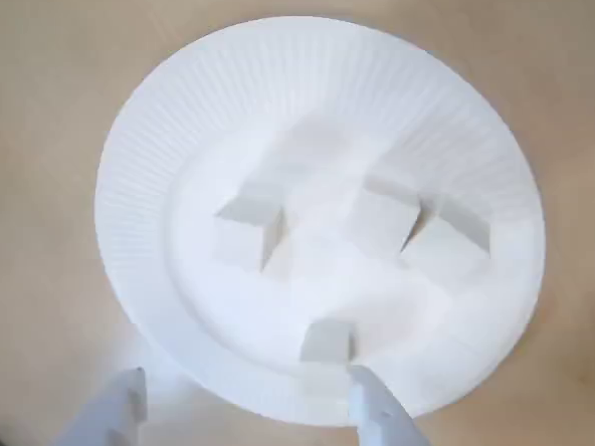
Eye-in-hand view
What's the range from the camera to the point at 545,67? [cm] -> Its depth is about 11.7 cm.
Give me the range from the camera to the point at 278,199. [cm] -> It's 14.2 cm away.
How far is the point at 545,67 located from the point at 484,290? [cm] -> Around 7.6 cm.
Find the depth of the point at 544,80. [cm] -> Around 11.9 cm.
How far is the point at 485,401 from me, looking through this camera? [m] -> Close to 0.163 m.
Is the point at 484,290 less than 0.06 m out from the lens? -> No
